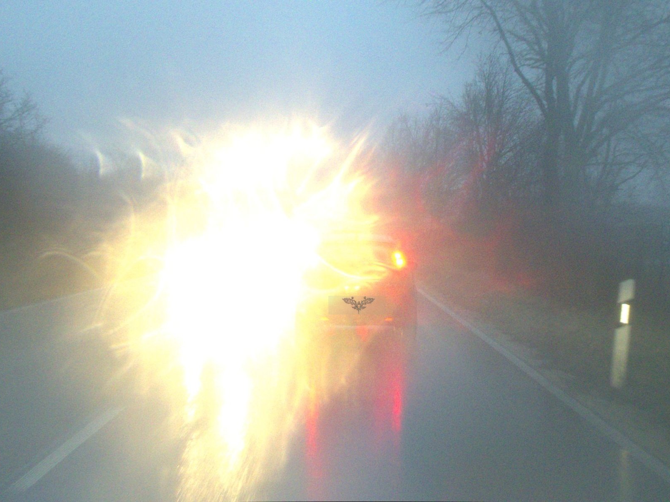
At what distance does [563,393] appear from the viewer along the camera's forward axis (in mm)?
13635

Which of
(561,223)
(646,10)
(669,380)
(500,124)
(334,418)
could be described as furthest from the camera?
(500,124)

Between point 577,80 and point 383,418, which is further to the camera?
point 577,80

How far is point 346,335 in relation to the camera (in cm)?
1853

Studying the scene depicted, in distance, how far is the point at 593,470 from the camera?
13.7 meters

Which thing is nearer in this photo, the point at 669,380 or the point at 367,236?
the point at 669,380

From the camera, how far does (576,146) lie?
30432 mm

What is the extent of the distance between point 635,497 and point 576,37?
18.4m

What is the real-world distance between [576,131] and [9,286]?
14686 millimetres

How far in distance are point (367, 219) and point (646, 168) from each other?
1159 centimetres

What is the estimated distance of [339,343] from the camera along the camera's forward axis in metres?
18.5

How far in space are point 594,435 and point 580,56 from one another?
1775cm

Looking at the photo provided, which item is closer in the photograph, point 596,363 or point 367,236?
point 596,363

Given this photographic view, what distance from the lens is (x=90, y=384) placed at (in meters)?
14.1

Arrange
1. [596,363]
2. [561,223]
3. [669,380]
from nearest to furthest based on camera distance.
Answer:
1. [669,380]
2. [596,363]
3. [561,223]

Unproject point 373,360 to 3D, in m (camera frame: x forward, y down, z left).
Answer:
(18.50, 1.40, -0.50)

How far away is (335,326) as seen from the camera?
1853 centimetres

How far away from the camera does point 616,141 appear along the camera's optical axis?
29732 mm

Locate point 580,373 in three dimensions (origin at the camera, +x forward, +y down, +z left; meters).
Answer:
(15.32, 1.30, -2.62)

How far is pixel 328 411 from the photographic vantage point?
18466 millimetres

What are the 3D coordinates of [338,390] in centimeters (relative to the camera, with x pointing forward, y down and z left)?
(1852, 180, -5)

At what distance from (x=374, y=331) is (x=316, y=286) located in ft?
3.09

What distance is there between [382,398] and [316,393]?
2.85ft
